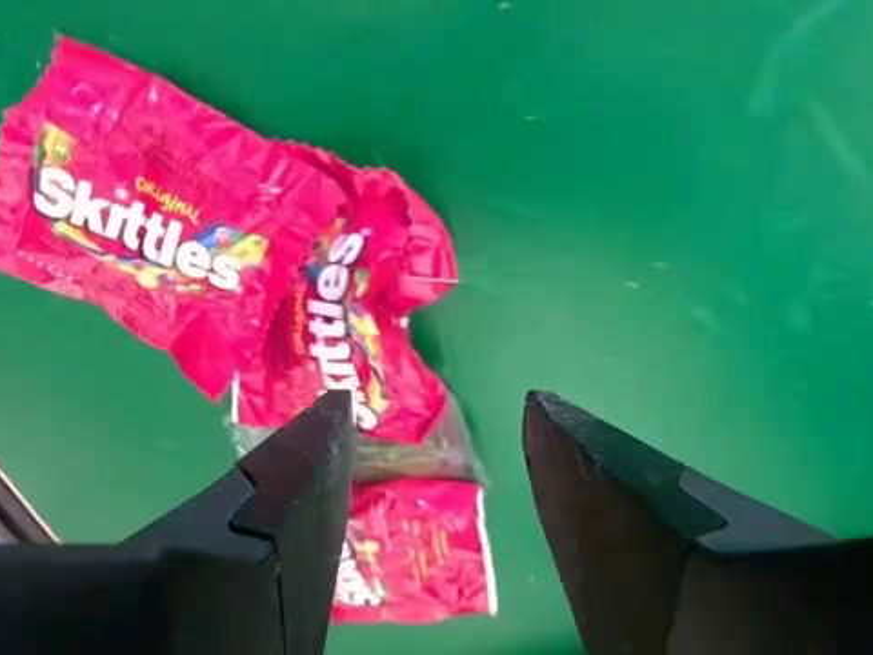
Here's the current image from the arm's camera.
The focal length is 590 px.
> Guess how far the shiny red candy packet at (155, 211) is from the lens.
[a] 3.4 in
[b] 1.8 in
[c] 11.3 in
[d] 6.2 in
[d]
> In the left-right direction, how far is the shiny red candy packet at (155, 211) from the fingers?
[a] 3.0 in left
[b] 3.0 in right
[a]
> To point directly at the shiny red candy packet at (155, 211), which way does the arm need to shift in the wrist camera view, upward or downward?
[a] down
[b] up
[b]
